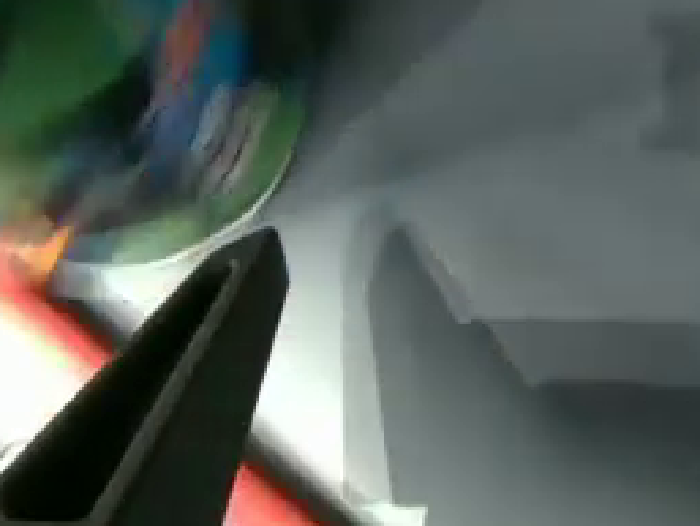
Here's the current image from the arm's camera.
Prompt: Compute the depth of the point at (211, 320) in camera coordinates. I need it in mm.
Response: 109 mm

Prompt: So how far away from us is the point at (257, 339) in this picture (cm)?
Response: 12.2 cm

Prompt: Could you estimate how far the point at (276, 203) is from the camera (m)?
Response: 0.164 m

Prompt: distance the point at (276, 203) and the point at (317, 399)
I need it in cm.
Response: 3.5 cm

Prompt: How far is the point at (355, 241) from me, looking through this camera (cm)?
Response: 16.0 cm

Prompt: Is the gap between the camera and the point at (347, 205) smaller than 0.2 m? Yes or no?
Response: Yes

